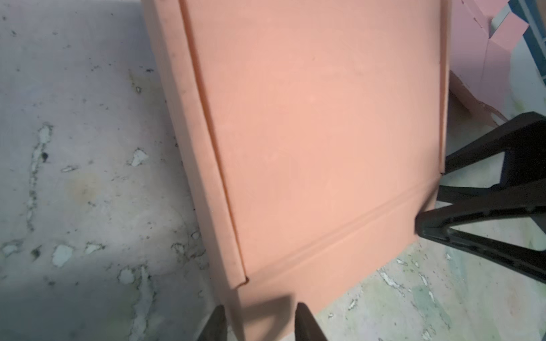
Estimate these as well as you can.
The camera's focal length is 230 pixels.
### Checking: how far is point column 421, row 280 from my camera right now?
Somewhere near 179 mm.

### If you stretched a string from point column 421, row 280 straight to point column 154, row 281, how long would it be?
Close to 191 mm.

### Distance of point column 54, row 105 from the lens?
The depth is 99 mm.

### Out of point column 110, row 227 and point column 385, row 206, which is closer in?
Point column 110, row 227 is the nearer one.

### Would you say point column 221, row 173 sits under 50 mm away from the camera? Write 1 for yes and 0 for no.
0

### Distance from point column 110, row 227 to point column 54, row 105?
Looks like 58 mm.

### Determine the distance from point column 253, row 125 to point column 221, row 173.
Best guess: 19 mm.

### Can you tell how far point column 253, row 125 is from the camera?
Around 79 mm.

